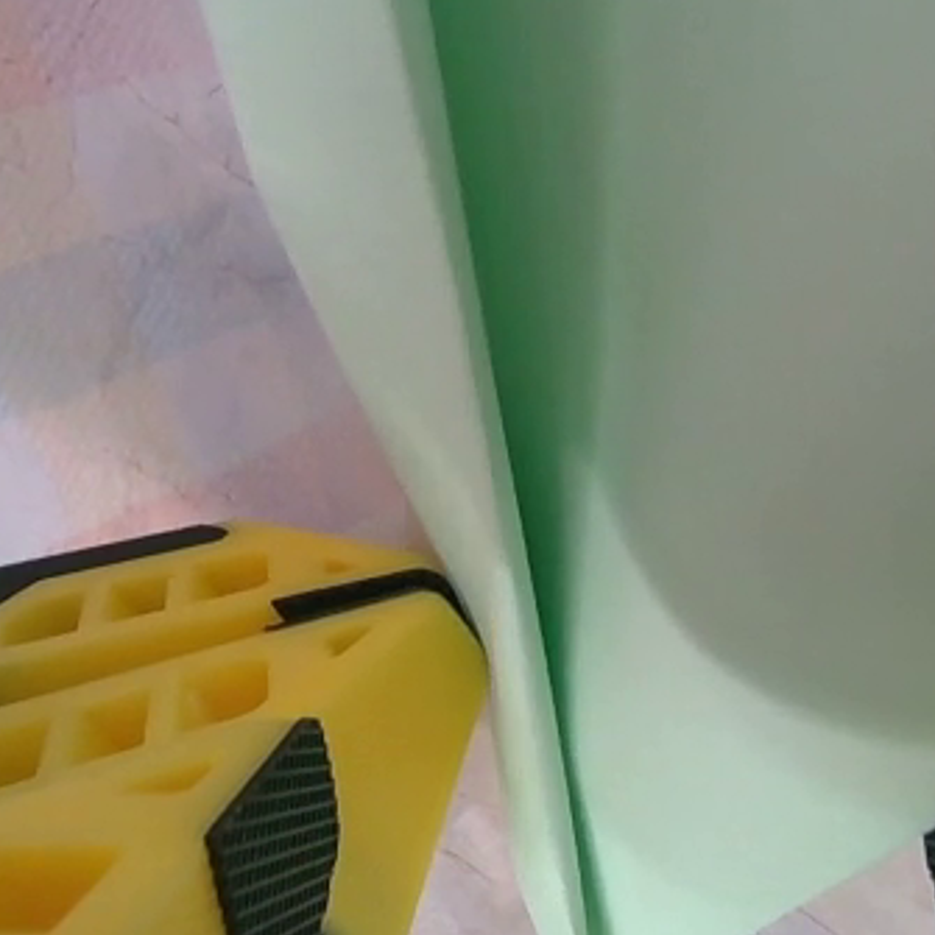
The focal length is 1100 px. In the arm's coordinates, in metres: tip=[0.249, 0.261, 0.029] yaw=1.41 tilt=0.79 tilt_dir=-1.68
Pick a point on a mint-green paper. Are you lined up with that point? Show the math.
Mint-green paper: at (640, 188)
Going straight down, the gripper lands at: (722, 697)
Gap right in the picture ≈ -0.010 m
Gap up in the picture ≈ 0.046 m
Picture right, in the arm's axes = (cos(yaw), sin(yaw)) = (cos(1.41), sin(1.41)) = (0.160, 0.987)
Picture up, in the arm's axes = (-sin(yaw), cos(yaw)) = (-0.987, 0.160)
Move = gap right * picture right + gap up * picture up = -0.010 * (0.160, 0.987) + 0.046 * (-0.987, 0.160) = (-0.047, -0.003) m
Target = tip + move = (0.249, 0.261) + (-0.047, -0.003) = (0.202, 0.258) m
Distance to move = sqrt((-0.047)^2 + (-0.003)^2) = 0.047 m
Lined up (within 0.02 m)? 0.047 >= 0.02, so no
